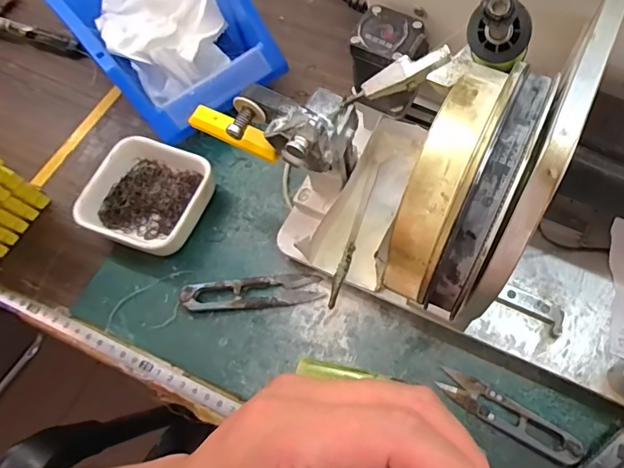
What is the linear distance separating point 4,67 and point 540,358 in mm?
531

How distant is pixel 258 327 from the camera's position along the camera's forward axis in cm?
36.1

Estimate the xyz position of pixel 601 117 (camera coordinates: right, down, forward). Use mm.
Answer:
(169, -69, 247)

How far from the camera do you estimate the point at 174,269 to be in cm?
38.8

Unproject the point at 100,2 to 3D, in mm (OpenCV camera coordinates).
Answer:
(-178, -203, 452)

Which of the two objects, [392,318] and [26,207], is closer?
[392,318]

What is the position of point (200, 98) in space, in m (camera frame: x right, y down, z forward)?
(-0.084, -0.109, 0.398)

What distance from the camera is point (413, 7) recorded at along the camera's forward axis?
317 millimetres

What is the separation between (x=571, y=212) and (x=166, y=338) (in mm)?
316

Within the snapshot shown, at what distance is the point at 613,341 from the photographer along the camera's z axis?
0.295m

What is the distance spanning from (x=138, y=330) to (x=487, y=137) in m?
0.299

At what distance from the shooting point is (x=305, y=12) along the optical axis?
0.485m

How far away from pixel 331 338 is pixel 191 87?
0.226 m

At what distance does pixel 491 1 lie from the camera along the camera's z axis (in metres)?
0.161

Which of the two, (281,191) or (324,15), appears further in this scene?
(324,15)

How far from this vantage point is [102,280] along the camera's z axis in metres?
0.393

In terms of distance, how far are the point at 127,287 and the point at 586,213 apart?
0.354 meters

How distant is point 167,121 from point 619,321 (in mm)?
370

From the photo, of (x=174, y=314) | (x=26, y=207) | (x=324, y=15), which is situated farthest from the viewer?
(x=324, y=15)

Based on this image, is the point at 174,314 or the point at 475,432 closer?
the point at 475,432

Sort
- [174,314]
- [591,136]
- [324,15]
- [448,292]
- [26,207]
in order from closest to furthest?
[448,292] → [591,136] → [174,314] → [26,207] → [324,15]

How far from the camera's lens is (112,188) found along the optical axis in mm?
403

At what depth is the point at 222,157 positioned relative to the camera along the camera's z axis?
424mm
